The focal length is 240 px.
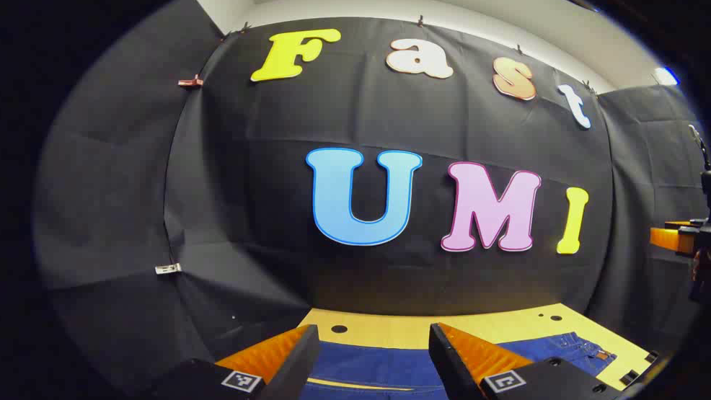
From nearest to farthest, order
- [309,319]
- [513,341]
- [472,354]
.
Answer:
1. [472,354]
2. [513,341]
3. [309,319]

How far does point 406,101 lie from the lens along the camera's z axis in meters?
0.56

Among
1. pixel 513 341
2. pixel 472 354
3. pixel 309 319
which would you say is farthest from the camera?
pixel 309 319

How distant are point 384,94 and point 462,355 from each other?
0.64m

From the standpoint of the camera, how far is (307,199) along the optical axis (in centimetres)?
64.7

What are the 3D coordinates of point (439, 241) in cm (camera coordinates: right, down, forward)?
(24.0, 13.1, 61.8)

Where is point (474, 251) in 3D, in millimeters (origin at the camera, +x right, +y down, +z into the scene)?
(357, 173, 612)

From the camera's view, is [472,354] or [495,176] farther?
[495,176]

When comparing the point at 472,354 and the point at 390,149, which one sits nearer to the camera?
the point at 472,354

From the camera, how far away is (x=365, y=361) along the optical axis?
0.46 metres

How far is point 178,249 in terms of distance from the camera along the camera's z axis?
59.5cm

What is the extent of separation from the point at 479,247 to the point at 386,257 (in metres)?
0.29

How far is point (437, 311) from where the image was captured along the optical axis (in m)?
0.67

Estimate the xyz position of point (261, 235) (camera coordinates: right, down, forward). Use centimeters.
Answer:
(-30.6, 12.3, 69.3)

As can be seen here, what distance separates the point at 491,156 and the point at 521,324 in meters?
0.67

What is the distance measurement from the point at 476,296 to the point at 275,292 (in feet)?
2.33

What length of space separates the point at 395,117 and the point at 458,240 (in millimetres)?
427

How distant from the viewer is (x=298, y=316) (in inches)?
29.25

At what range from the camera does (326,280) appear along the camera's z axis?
2.318ft

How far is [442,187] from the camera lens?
0.58 m

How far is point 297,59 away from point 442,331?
2.566 feet

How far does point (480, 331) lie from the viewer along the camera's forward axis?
0.55m

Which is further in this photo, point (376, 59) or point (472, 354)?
point (376, 59)
